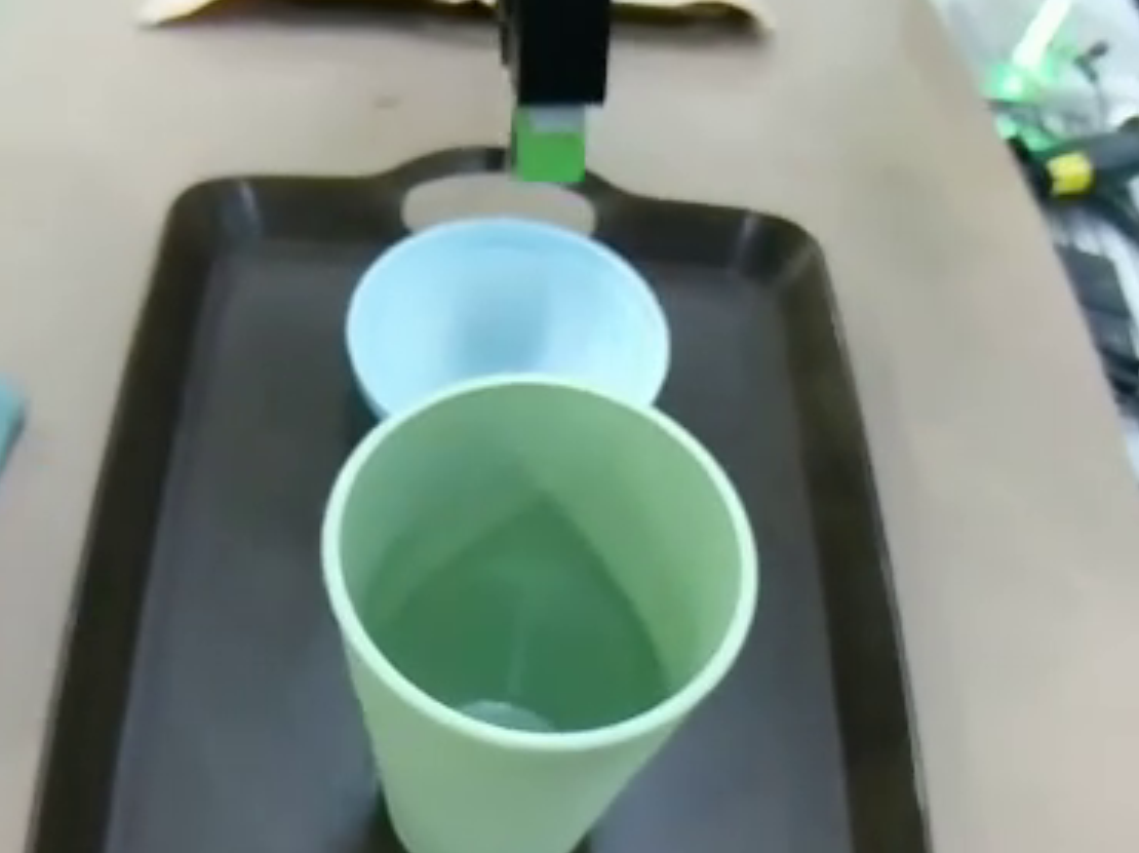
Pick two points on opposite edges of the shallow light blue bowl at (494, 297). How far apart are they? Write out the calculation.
Real size ≈ 11.2 cm
Opposite edges: (348, 322), (656, 307)
Apparent size = √((656 − 348)² + (322 − 307)²) = 308 px
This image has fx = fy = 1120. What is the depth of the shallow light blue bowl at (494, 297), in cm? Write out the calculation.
Depth = focal length × real size / apparent size = 1120 × 11.2 / 308 = 40.7 cm
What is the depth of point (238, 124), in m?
0.524
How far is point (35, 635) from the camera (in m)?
0.385
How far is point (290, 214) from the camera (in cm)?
47.2
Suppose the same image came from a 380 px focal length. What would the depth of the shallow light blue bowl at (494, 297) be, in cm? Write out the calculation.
Depth = focal length × real size / apparent size = 380 × 11.2 / 308 = 13.8 cm
